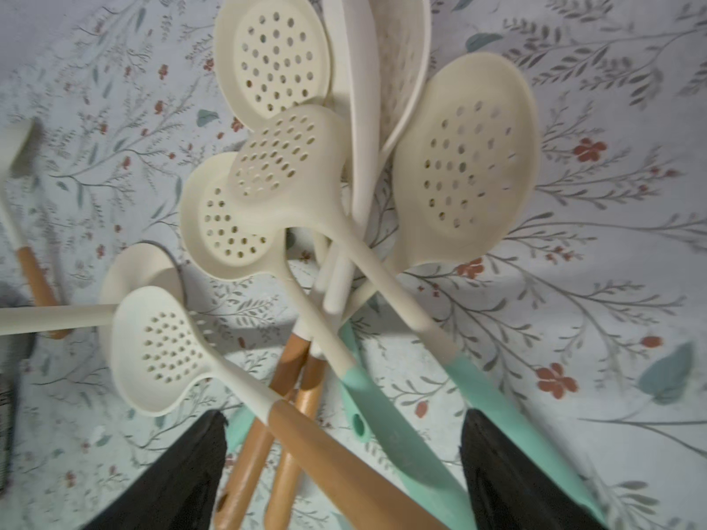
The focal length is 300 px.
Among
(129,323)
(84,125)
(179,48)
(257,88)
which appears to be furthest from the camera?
(84,125)

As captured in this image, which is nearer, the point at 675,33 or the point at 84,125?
the point at 675,33

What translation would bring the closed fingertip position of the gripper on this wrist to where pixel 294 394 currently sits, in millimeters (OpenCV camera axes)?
(-38, 34, 108)

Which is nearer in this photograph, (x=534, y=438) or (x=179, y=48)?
(x=534, y=438)

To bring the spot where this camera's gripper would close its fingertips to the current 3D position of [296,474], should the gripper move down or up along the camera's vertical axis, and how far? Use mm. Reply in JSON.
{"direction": "down", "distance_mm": 84}

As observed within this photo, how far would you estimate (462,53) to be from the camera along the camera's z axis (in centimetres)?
20.9

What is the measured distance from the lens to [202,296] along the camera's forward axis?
287mm

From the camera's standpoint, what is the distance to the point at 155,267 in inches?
12.23

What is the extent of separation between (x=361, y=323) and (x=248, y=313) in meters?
0.109

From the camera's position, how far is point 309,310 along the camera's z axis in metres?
0.190

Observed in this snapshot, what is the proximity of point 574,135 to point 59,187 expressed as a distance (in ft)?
1.945

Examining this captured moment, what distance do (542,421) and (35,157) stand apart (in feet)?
2.292

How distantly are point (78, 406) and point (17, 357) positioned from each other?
134 mm

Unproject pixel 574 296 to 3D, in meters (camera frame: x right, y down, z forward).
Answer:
(0.129, 0.017, 0.179)

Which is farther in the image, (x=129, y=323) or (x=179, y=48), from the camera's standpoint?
(x=179, y=48)

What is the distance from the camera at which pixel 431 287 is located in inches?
8.21

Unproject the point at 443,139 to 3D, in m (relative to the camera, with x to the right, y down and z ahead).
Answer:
(0.058, -0.076, 0.192)

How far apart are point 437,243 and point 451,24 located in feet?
0.499

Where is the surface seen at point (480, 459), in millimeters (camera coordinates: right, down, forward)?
(35, 51, 85)

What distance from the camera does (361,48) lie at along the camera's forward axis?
15.2cm

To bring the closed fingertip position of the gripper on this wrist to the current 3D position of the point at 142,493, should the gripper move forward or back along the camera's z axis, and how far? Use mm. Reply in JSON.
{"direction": "back", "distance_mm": 35}

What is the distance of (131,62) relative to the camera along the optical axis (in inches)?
14.18

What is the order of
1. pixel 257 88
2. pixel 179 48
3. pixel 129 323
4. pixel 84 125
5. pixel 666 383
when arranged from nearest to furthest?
pixel 666 383 → pixel 257 88 → pixel 129 323 → pixel 179 48 → pixel 84 125

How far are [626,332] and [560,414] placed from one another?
0.055m

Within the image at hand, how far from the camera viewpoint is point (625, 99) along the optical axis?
0.576 feet

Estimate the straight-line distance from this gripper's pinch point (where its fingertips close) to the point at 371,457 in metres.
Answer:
0.145

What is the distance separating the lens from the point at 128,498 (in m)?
0.060
